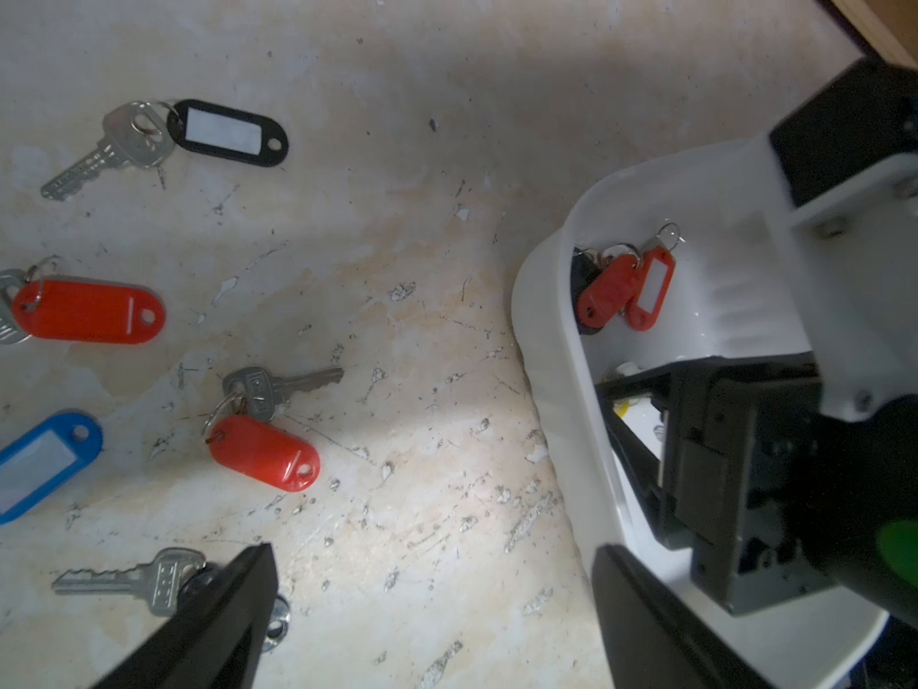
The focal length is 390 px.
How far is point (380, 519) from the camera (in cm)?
18.7
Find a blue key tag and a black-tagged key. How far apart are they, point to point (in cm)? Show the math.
Blue key tag: at (21, 475), depth ~ 14.7 cm
Black-tagged key: at (213, 130), depth ~ 17.2 cm
Difference across the image ~ 14.8 cm
Depth difference = 17.2 - 14.7 = 2.5 cm
Total distance = sqrt(difference across the image**2 + depth difference**2) = sqrt(14.8**2 + 2.5**2) = 15.0 cm
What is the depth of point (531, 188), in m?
0.221
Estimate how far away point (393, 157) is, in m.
0.198
